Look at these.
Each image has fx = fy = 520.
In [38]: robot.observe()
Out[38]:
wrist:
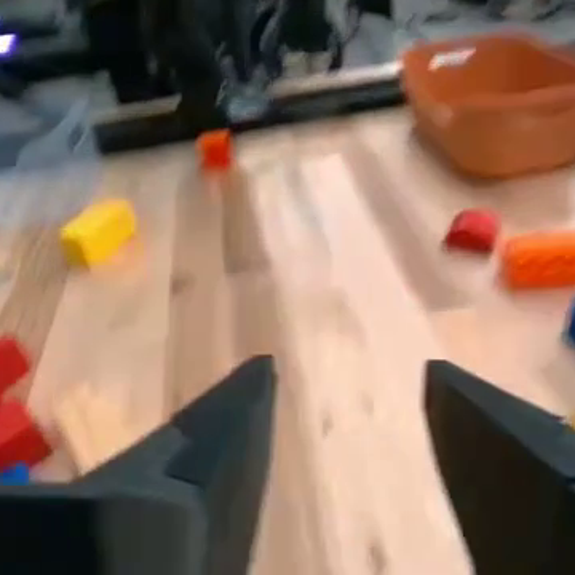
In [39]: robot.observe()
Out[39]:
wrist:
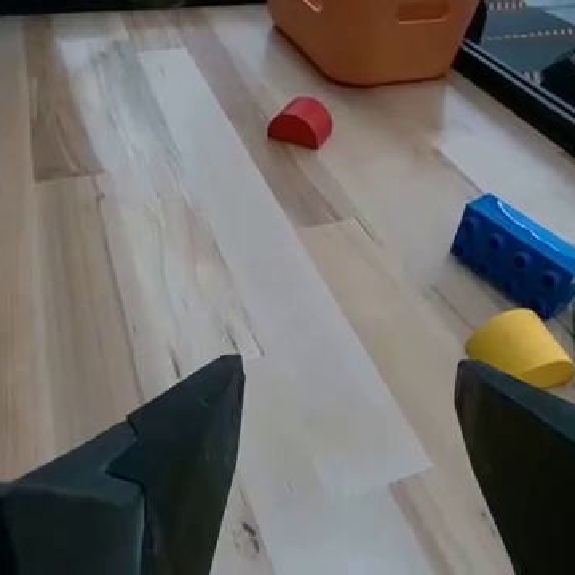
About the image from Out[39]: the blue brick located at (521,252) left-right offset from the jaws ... Right 9.3 cm.
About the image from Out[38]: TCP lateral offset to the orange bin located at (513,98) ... Right 15.9 cm.
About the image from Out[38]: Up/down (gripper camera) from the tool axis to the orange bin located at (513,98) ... Up.
